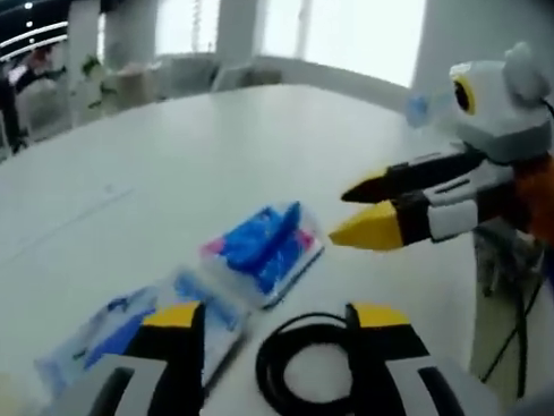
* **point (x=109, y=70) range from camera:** 2.13 metres
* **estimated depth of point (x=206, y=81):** 2.08 metres
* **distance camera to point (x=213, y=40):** 2.46 metres
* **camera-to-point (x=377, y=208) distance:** 0.15 metres
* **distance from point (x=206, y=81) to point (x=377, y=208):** 2.43 metres
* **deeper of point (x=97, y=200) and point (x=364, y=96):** Point (x=364, y=96)
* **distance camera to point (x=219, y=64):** 2.09 metres
